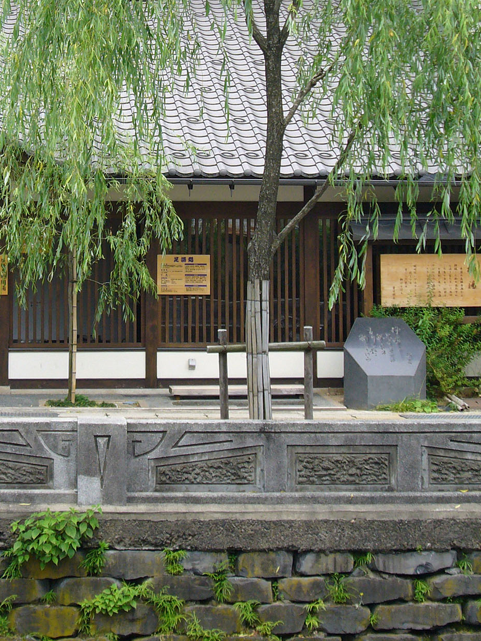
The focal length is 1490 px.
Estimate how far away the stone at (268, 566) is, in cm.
919.8
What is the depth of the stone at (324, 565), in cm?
921.4
